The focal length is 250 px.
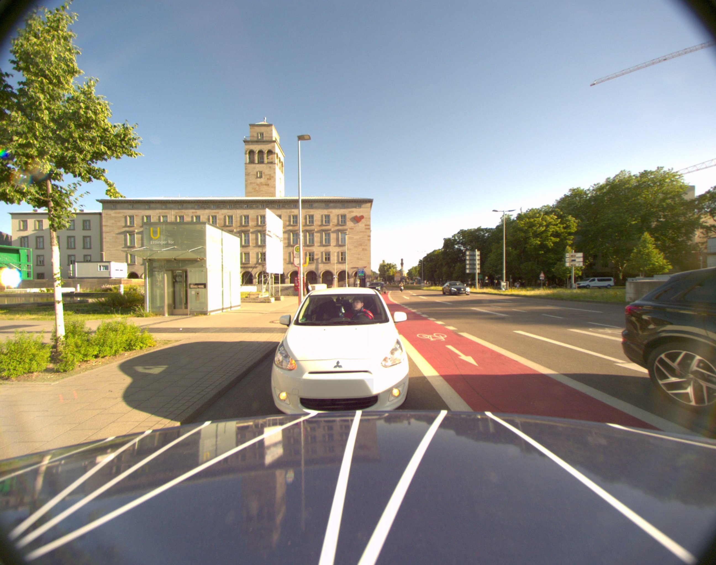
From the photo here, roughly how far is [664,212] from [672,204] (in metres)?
4.68

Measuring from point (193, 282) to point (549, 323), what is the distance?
14.7 meters

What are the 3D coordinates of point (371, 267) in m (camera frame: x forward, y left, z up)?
(56.16, -2.73, 3.93)

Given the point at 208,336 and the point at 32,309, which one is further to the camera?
the point at 32,309

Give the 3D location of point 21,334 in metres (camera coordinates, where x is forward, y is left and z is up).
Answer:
(7.73, 10.39, -1.50)

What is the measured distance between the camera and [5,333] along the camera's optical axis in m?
7.86

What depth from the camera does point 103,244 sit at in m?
58.8

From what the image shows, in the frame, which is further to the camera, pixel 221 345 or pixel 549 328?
pixel 549 328

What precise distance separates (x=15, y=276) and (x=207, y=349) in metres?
68.9

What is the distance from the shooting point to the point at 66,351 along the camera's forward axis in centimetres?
451

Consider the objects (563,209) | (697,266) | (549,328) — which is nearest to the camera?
(549,328)

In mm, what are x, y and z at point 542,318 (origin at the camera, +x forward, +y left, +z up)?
(10109, -7348, -1324)

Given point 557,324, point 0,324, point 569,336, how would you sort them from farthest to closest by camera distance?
point 0,324 → point 557,324 → point 569,336

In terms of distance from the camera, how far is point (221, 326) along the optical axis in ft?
30.3

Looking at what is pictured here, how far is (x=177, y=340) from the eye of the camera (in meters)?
7.07

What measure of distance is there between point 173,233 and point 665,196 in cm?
8276

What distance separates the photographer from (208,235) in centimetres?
1156

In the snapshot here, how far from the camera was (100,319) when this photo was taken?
10.9 meters

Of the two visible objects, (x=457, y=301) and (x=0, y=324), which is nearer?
(x=0, y=324)

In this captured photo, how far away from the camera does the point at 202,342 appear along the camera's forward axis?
22.5 feet

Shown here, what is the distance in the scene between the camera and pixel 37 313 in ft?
39.6

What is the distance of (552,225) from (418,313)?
178ft

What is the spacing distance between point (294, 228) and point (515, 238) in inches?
1866
